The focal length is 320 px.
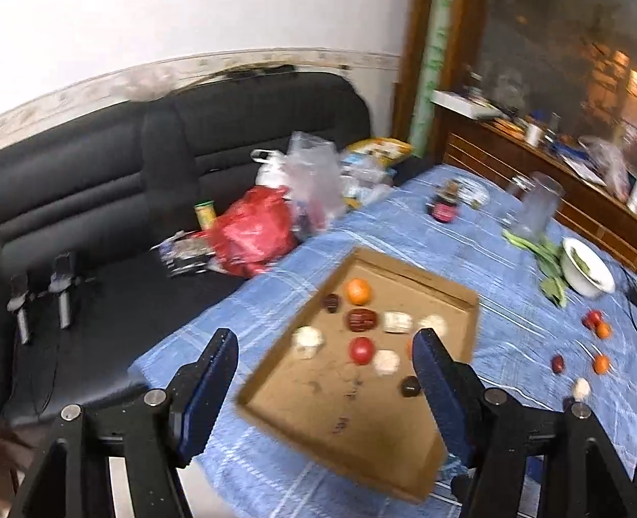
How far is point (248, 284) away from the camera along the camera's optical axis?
0.437 metres

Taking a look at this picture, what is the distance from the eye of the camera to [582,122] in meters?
0.817

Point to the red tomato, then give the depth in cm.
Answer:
(360, 350), 34.1 cm

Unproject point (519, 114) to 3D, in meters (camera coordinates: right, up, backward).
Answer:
(0.889, 0.633, -1.074)

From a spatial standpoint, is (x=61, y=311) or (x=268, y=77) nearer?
(x=61, y=311)

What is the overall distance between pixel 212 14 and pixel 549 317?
144.5cm

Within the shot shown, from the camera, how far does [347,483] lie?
24.5cm

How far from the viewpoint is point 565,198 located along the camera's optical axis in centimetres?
86.2

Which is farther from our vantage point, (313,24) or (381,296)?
(313,24)

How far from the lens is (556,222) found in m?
0.655

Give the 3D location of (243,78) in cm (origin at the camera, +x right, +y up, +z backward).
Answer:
(-31.0, 72.9, -110.1)

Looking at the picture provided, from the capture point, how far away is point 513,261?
53.2cm

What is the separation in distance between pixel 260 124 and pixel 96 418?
1199 mm

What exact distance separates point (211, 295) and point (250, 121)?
66.4cm

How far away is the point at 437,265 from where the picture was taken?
1.621 ft

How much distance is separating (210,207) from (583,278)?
1.099 meters

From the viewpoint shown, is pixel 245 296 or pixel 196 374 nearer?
pixel 196 374

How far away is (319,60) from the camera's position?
130.8 centimetres
